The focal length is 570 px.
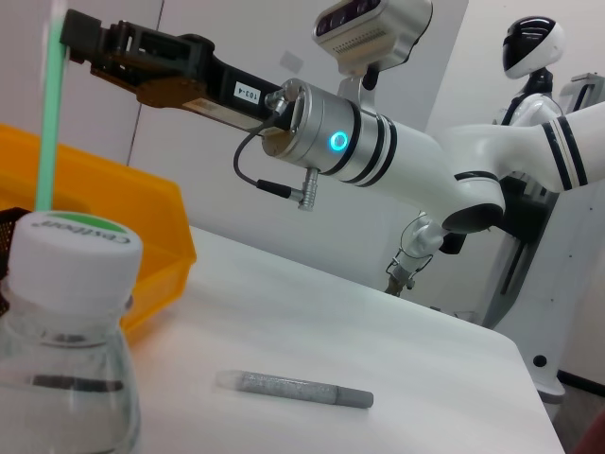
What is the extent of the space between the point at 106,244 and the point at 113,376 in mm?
39

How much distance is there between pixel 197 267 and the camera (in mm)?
685

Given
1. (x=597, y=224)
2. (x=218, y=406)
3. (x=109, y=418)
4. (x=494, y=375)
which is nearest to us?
(x=109, y=418)

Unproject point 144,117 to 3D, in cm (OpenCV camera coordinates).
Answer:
(-22.6, -16.6, 85.9)

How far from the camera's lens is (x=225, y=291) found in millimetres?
634

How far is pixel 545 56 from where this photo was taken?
6.283ft

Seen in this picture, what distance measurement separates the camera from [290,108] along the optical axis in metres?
0.41

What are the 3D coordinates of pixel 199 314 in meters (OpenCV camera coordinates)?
(-0.093, 0.082, 0.559)

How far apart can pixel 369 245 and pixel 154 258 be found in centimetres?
41.5

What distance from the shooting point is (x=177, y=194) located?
514 mm

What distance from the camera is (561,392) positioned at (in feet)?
6.78

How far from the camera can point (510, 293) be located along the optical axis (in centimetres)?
204.8

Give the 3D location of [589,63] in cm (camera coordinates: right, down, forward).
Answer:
(121.6, -68.9, 241.3)

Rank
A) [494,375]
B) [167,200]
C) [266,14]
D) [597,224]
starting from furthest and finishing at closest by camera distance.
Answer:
[597,224]
[266,14]
[494,375]
[167,200]

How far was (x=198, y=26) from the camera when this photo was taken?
2.671 feet

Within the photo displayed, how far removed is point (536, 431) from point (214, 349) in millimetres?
303

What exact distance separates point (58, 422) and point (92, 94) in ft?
2.14

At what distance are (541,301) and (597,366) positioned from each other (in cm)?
109.4

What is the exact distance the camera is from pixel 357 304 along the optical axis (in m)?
0.72

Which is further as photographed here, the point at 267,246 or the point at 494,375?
the point at 267,246

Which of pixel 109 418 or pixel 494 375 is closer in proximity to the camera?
pixel 109 418

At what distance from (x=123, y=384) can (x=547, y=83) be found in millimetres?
2066

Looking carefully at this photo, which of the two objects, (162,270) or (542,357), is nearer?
(162,270)
